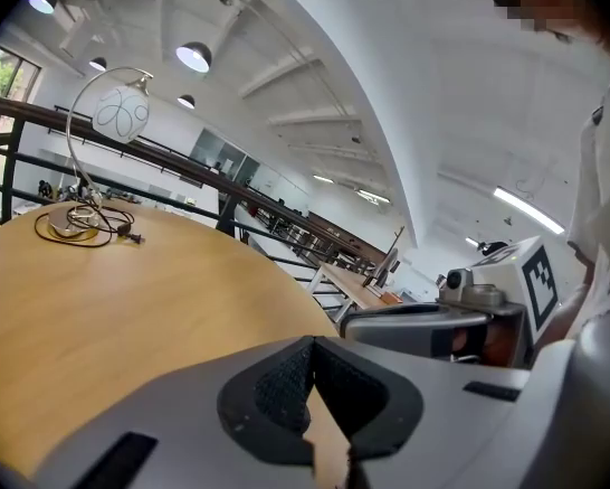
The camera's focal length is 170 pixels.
depth of point (327,184):
6.61 m.
point (245,310) compared to point (344,169), nearer:
Point (245,310).
more remote of point (270,246) and point (193,304):
Point (270,246).
real distance point (344,169) to point (193,304):
6.29 m.
point (293,351) depth:
0.08 m.
range point (364,127) to point (327,184):
5.22 m.
point (364,127) depth estimate:
1.54 m.
